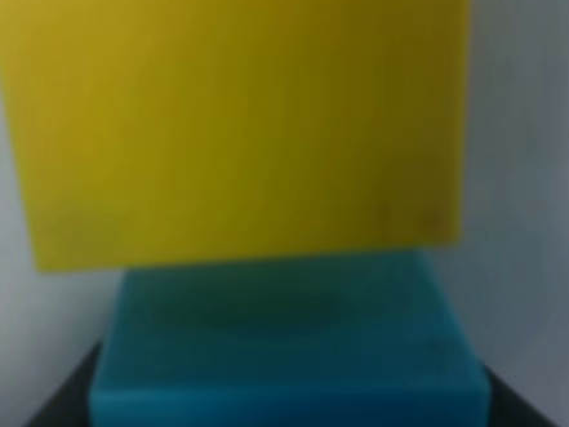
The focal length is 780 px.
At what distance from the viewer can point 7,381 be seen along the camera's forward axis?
0.101m

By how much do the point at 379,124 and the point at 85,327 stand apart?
67 millimetres

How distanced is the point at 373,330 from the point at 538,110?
0.048 meters

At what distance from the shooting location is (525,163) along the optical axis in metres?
0.125

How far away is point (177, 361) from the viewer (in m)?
0.092

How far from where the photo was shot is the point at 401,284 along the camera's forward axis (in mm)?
103

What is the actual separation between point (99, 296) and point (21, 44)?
58 millimetres

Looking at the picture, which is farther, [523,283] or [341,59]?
[523,283]

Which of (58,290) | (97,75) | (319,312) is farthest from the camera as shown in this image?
(58,290)

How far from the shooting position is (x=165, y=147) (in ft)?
0.263

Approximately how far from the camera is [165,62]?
7.7cm

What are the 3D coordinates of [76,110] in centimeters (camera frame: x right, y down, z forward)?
(-2.1, -1.0, 7.8)

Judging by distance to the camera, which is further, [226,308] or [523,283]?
[523,283]

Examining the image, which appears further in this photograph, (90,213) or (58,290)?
(58,290)

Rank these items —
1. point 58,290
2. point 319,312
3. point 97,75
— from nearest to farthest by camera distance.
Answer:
point 97,75 < point 319,312 < point 58,290

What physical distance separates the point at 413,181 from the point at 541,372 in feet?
0.127

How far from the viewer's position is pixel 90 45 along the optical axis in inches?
2.97

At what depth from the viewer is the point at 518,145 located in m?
0.124

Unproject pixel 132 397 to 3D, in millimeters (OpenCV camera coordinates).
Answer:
(-17, 21, 89)

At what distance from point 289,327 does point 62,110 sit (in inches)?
1.51

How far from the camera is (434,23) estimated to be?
7.8 centimetres

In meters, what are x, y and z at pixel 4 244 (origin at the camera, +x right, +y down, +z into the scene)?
(-0.042, 0.005, 0.117)
